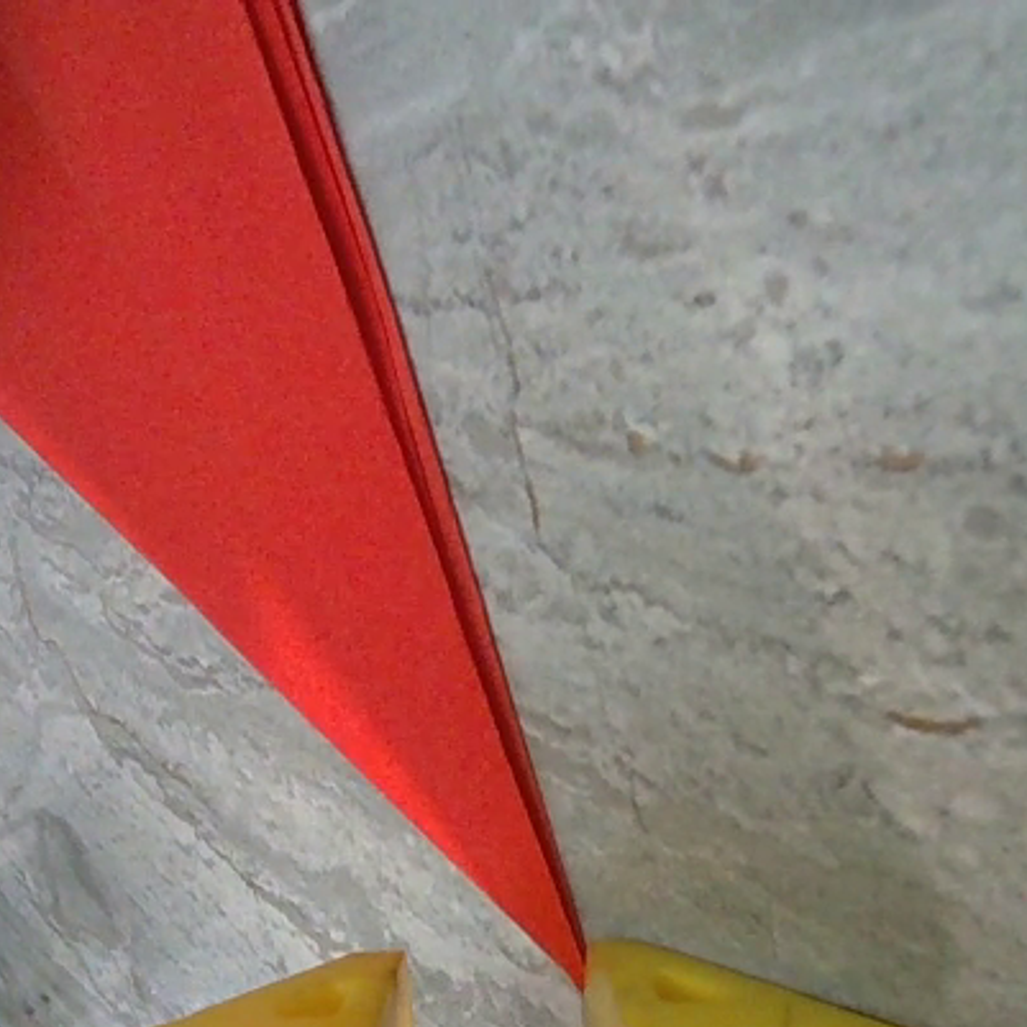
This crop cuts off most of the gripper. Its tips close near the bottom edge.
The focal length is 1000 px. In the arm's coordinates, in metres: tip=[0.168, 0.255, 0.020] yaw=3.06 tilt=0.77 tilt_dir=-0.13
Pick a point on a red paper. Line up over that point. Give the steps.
Red paper: pixel (106, 211)
Spot straight below the gripper: (550, 958)
Error right in the picture ≈ -0.057 m
Error up in the picture ≈ 0.068 m
Picture right, in the arm's axes = (cos(yaw), sin(yaw)) = (cos(3.06), sin(3.06)) = (-0.997, 0.082)
Picture up, in the arm's axes = (-sin(yaw), cos(yaw)) = (-0.082, -0.997)
Move = error right × picture right + error up × picture up = -0.057 × (-0.997, 0.082) + 0.068 × (-0.082, -0.997) = (0.051, -0.072) m
Target = tip + move = (0.168, 0.255) + (0.051, -0.072) = (0.219, 0.183) m
Distance to move = √(0.051² + (-0.072)²) = 0.088 m
Lined up already (within 0.02 m)? 0.088 ≥ 0.02, so no
